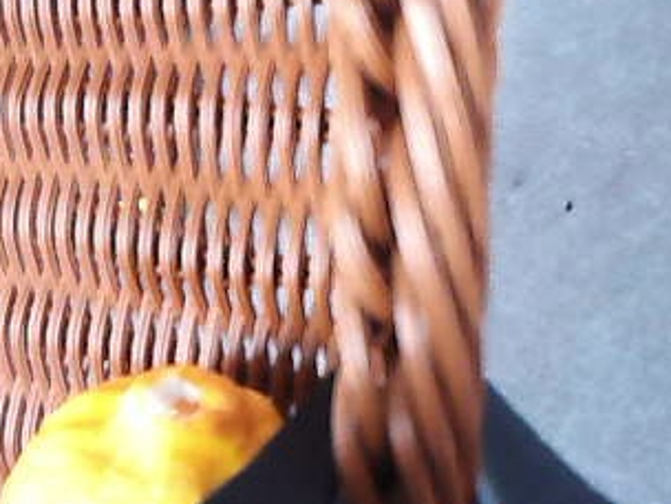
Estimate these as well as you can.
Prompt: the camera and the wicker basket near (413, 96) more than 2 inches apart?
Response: yes

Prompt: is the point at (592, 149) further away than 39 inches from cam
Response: no

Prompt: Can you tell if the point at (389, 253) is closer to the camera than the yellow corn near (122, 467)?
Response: yes

